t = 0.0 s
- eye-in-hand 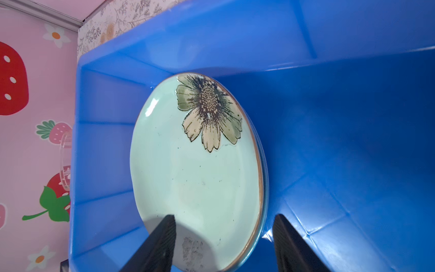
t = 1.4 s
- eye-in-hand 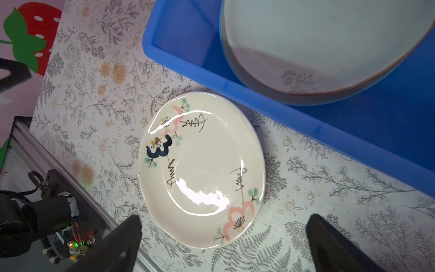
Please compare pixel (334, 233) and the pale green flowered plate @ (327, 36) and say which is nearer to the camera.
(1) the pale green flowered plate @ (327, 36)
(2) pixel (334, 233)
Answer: (2)
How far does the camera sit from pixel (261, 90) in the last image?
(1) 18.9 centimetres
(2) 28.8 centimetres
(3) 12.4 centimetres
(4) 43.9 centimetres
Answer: (1)
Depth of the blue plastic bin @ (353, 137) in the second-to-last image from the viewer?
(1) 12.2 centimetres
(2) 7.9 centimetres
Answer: (1)
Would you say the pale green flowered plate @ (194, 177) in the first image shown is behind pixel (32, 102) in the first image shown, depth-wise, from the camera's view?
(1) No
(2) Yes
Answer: (1)
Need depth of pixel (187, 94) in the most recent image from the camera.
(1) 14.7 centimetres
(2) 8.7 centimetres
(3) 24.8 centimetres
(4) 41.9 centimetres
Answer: (3)
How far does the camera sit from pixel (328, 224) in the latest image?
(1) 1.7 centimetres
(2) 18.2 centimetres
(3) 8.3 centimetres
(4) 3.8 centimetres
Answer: (3)
